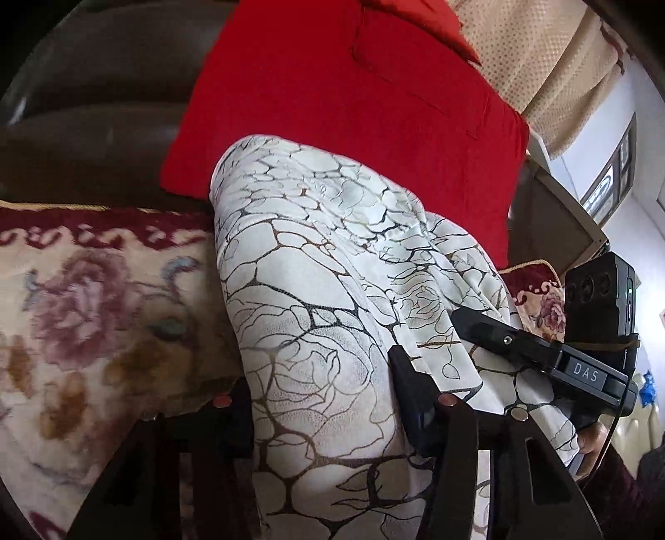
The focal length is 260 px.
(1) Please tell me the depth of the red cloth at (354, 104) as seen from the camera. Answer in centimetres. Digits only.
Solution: 37.1
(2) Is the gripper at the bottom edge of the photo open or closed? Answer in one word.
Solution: Open
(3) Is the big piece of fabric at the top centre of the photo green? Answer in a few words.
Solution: No, it's red.
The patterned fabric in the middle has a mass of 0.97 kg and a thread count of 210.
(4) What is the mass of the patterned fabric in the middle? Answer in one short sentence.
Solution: The patterned fabric has a mass of 0.97 kg.
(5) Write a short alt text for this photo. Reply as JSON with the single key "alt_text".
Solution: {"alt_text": "A white patterned cloth in front of a black gripper, with red fabric and a dark sofa behind it"}
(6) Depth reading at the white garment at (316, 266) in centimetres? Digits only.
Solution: 11.2
